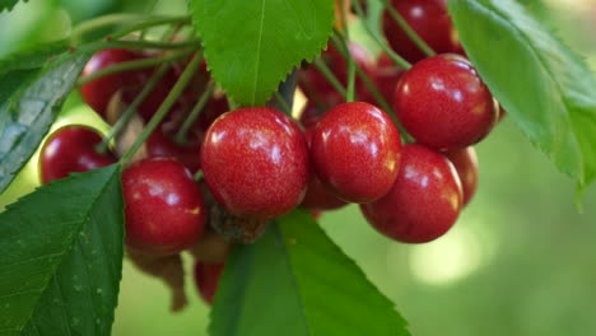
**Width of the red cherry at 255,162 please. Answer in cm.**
approx. 2.5 cm

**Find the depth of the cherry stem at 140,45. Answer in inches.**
approx. 10.0 in

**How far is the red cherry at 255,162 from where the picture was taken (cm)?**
approx. 22.1 cm

